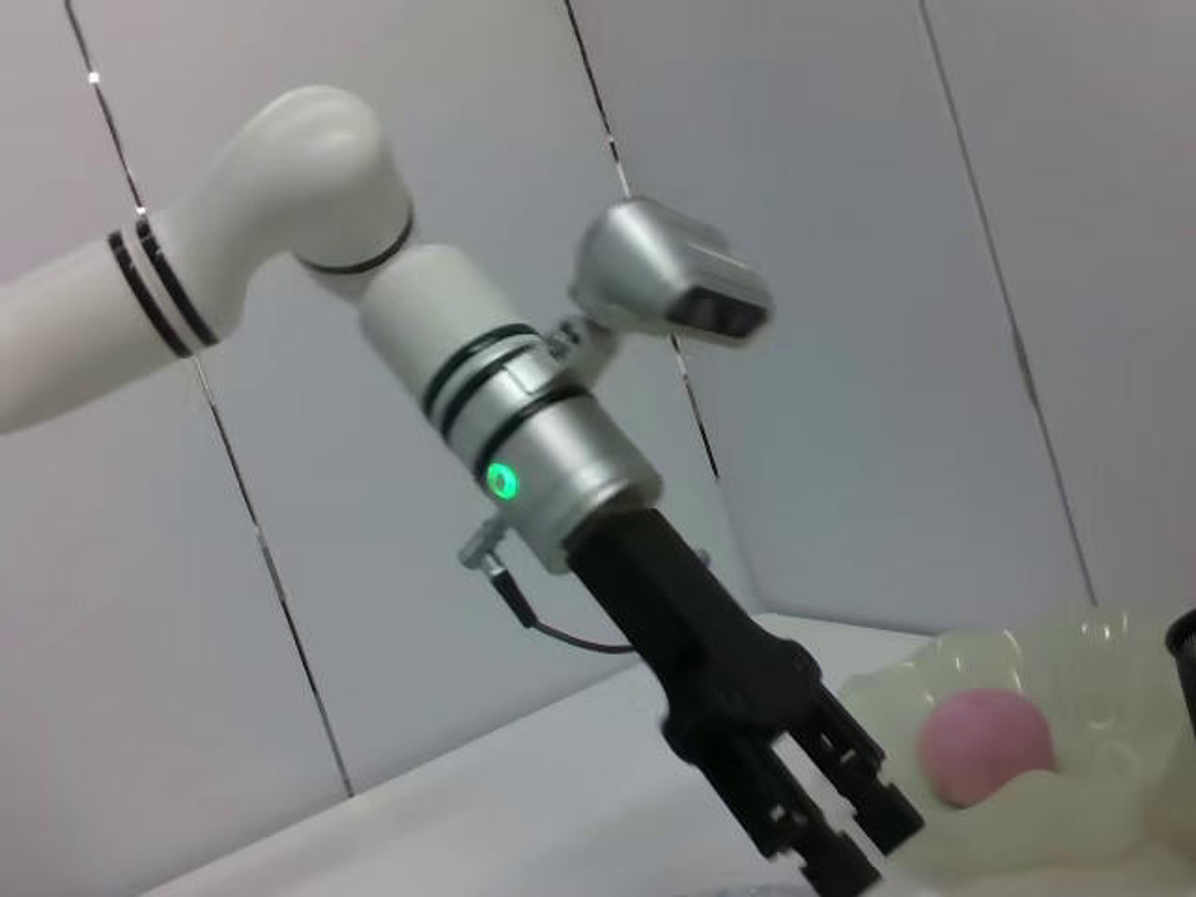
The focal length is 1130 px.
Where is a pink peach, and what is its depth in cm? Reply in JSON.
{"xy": [985, 739], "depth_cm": 55.3}
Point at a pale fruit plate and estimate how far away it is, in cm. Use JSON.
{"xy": [1101, 654], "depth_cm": 63.0}
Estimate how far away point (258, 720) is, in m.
0.907
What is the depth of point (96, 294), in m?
0.510
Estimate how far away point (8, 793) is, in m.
0.837
